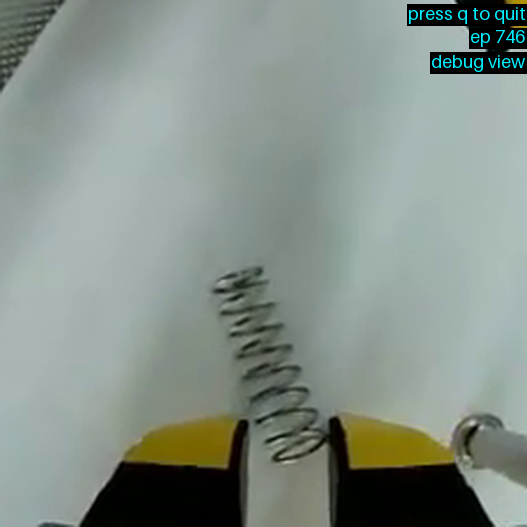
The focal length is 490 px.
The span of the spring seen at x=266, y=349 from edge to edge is 1.6 cm.
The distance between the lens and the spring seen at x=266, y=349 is 13.1 cm.
